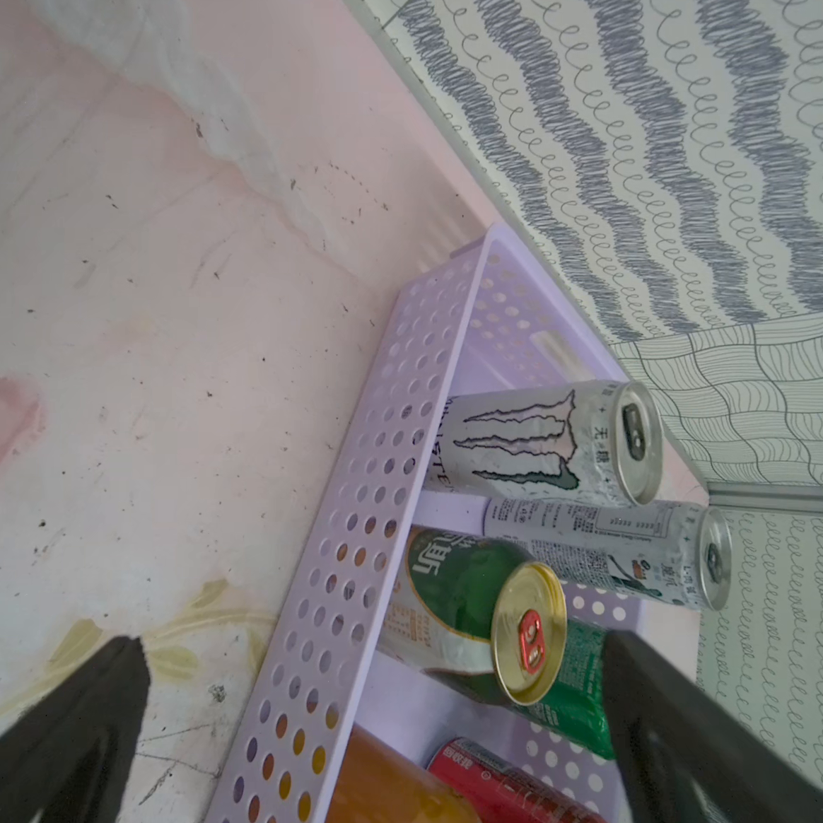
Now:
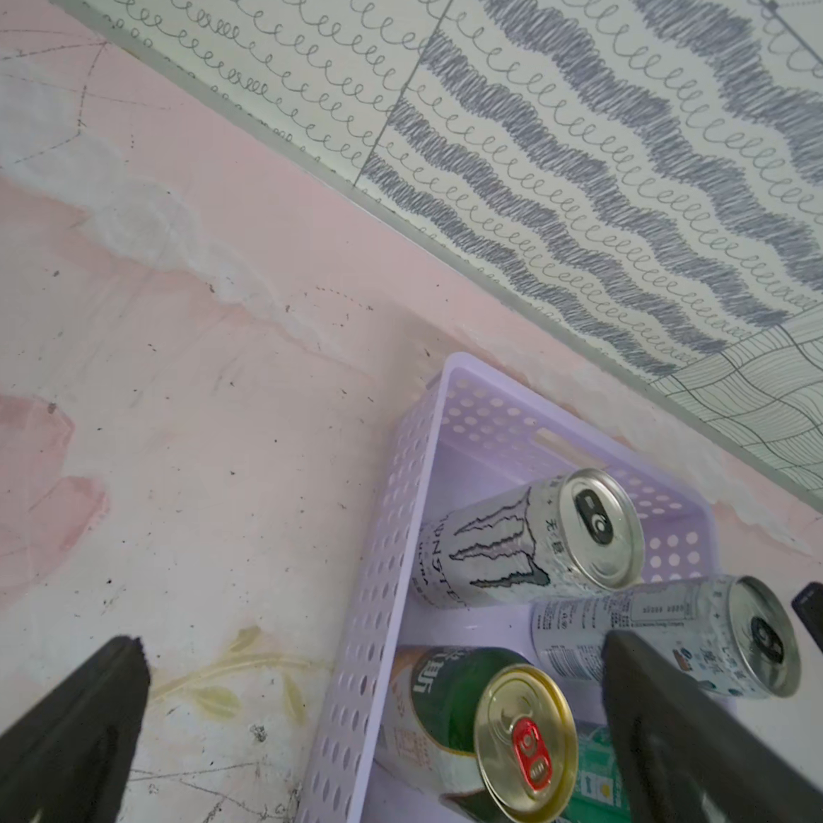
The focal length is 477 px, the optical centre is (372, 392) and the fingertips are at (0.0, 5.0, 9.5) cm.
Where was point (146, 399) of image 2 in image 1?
[100, 277]
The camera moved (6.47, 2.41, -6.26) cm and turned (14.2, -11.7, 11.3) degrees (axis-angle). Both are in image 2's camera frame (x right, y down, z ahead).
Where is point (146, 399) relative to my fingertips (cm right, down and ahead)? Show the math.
In image 1: (100, 277)
Lens distortion: small
Corrected for the turn = (100, 277) rotated by (-14.2, 11.7, -11.3) degrees = (216, 442)
Disparity in x = 216 - 146 = 70 px
Pixels from centre = 216 - 372 = -156 px
Depth = (focal length · move right - pixels from centre · move ahead) / disparity = (477 · 6.47 - (-156) · (-6.26)) / 70 = (3086.19 - 976.56) / 70 = 2109.63 / 70 = 30.1 cm
Right of the camera = (x - centre x) · depth / focal length = (146 - 372) · 30.1 / 477 = -14.3 cm
Down from the camera = (y - centre y) · depth / focal length = (399 - 392) · 30.1 / 477 = 0.4 cm
From the fingertips = (right, down, depth) - fingertips = (-14.3, 0.4, 30.1) - (0.0, 5.0, 9.5) = (-14.3, -4.6, 20.6) cm
Between the fingers? no
